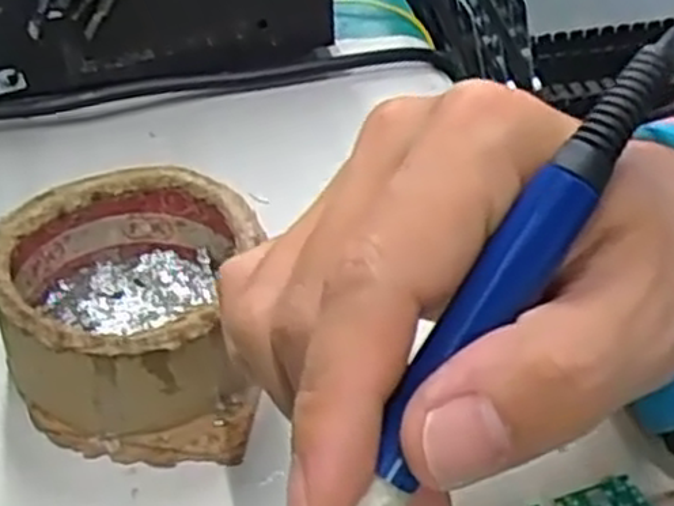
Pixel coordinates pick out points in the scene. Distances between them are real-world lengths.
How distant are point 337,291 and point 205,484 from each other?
12.9 centimetres

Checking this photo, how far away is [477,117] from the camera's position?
0.184m

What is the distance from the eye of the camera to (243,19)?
41.6 cm

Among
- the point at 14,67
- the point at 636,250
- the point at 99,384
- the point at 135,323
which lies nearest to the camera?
the point at 636,250

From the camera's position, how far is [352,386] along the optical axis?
0.164 m

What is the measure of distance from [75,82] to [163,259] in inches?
4.96

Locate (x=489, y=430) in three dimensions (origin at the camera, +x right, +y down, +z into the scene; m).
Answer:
(0.026, 0.030, 0.162)

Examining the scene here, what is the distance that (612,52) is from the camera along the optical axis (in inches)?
32.35

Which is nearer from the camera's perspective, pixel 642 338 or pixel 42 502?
pixel 642 338

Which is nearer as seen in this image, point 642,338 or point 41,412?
point 642,338

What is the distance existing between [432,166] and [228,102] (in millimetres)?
255

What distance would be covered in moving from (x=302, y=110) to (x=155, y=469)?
0.669 ft

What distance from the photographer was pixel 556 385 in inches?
6.32

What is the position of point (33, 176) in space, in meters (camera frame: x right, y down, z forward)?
(-0.125, -0.032, 0.387)

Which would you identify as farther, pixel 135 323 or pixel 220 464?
pixel 135 323

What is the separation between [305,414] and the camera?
0.551ft

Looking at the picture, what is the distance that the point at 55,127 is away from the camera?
40.2cm

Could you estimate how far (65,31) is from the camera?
39.4 centimetres

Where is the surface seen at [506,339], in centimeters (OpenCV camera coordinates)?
(3.0, 1.5, 16.8)

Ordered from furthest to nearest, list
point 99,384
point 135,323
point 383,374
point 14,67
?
point 14,67 → point 135,323 → point 99,384 → point 383,374

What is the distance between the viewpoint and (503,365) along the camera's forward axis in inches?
6.44

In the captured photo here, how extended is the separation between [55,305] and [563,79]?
57.6 cm

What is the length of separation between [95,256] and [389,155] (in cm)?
17.0
